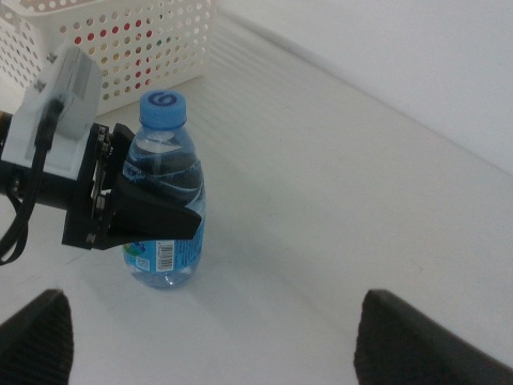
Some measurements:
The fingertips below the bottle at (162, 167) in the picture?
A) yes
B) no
A
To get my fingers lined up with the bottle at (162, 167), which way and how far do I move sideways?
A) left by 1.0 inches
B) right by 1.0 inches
A
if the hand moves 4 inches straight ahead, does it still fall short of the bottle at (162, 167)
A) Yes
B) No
A
